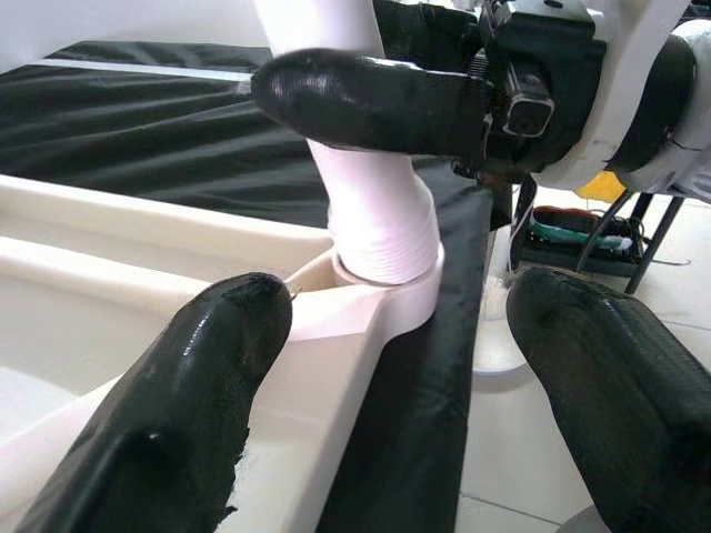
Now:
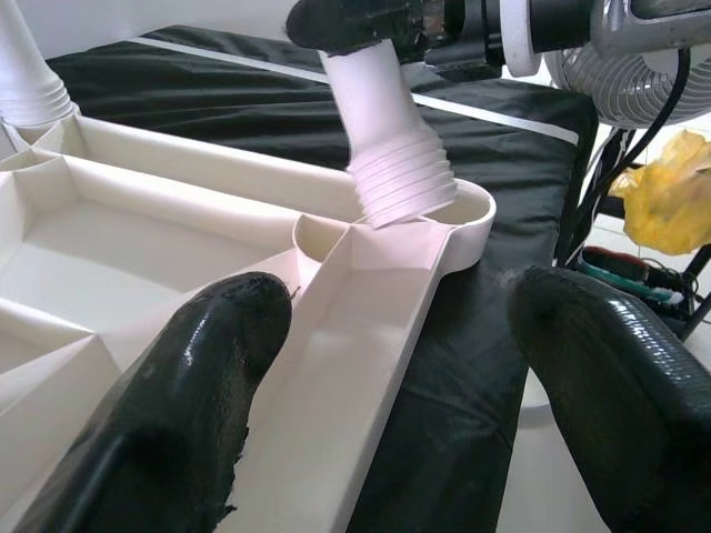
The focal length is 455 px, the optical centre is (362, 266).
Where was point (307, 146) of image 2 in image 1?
[232, 148]
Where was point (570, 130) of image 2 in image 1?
hidden
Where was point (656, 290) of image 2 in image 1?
[606, 238]
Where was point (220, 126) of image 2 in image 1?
[139, 140]
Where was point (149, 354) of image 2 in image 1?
on the gripper
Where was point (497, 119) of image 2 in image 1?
hidden
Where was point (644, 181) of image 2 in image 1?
hidden
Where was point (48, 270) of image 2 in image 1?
out of view
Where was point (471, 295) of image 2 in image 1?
hidden
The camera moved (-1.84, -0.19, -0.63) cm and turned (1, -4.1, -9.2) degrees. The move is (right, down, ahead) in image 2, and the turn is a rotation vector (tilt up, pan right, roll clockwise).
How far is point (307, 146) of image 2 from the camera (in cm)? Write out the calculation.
Match in image 1: (232, 148)
Lens distortion: small
With the camera's turn undone = (232, 148) rotated by (-1, 4.1, 9.2) degrees = (286, 142)
Shift in x = 286 - 307 = -21 px
Pixels from centre = 286 - 362 = -76 px
Depth = (focal length * move right - pixels from centre * move ahead) / shift = (455 * (-1.84) - (-76) * (-0.63)) / (-21) = (-837.2 - 47.88) / (-21) = -885.08 / (-21) = 42.1 cm
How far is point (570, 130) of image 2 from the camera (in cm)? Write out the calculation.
Match in image 1: hidden, so can't triangulate
Depth: about 47.7 cm
